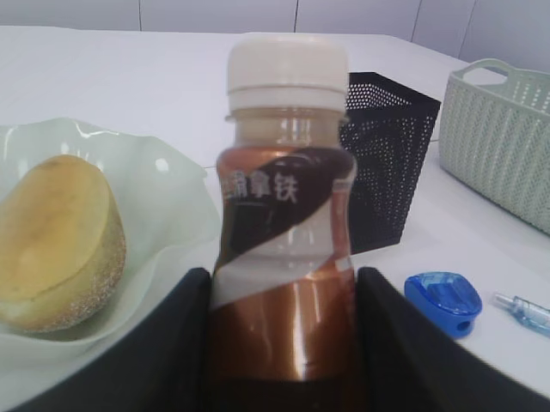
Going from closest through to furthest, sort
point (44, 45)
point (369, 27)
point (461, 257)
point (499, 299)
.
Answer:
point (499, 299)
point (461, 257)
point (44, 45)
point (369, 27)

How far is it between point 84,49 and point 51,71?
0.121 meters

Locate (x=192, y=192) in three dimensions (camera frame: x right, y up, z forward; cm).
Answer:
(-6.1, -0.1, 31.1)

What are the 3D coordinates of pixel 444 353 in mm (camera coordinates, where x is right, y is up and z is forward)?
(31, -30, 79)

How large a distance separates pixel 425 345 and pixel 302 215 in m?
0.036

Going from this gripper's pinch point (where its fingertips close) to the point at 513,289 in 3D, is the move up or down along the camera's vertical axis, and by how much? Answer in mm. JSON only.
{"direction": "down", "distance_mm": 41}

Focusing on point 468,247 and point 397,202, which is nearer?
point 397,202

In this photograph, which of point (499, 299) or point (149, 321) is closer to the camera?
point (149, 321)

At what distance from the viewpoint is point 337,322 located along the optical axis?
0.097 m

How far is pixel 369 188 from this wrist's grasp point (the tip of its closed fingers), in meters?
0.195

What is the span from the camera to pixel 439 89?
740 mm

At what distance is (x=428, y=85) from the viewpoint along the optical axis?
2.470 ft

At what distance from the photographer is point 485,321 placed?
0.286 metres

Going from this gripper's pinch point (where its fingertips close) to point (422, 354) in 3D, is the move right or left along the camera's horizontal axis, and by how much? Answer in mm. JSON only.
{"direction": "right", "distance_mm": 25}

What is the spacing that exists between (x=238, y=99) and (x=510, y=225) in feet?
1.236

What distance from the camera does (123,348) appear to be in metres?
0.081

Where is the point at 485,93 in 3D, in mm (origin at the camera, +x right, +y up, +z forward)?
(195, 91, 396)

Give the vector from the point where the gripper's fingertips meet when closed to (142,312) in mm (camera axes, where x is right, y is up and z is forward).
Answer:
(-78, -37, 122)

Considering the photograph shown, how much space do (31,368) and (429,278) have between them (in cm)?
22.6

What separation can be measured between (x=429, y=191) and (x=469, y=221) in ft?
0.176

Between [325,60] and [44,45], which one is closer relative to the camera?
[325,60]

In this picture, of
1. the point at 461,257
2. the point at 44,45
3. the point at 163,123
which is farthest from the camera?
the point at 44,45

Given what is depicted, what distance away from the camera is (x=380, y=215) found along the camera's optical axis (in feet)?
1.047

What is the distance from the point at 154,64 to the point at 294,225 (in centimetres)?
66.4

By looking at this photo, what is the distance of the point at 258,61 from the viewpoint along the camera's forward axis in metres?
0.097

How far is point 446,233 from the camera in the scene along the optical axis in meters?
0.373

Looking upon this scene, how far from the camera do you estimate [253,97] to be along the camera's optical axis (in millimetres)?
98
